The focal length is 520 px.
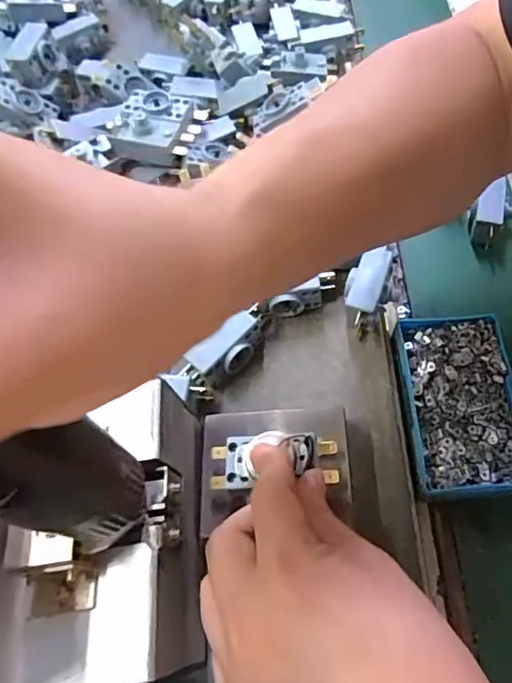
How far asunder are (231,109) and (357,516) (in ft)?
1.02

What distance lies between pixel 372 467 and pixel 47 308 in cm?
24.9

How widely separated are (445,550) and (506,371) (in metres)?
0.12

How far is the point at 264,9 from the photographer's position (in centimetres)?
46.6

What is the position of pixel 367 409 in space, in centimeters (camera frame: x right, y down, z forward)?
(7.1, 4.2, 31.6)

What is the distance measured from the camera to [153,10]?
19.91 inches

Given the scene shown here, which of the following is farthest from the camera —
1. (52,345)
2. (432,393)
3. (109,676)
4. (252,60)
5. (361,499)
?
(252,60)

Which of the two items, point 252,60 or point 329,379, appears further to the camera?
point 252,60

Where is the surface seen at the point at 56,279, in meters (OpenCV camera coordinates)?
(-0.034, -0.011, 0.096)

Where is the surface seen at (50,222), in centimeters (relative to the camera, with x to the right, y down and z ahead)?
(-3.7, -2.2, 10.0)

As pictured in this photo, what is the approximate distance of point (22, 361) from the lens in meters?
0.09

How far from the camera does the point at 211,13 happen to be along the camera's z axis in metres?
0.48

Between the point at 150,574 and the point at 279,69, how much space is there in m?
0.38

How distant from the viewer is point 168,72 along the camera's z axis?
0.44 metres

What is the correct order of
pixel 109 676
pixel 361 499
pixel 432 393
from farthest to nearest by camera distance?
pixel 432 393 → pixel 361 499 → pixel 109 676

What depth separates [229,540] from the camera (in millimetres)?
222

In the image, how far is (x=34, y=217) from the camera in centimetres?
9.9

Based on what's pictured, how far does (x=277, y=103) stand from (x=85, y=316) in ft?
1.10

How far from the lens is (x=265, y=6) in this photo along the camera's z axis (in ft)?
1.53

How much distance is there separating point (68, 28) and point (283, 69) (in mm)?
207

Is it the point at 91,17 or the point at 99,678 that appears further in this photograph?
the point at 91,17

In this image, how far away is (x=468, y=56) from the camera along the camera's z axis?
23.4 centimetres
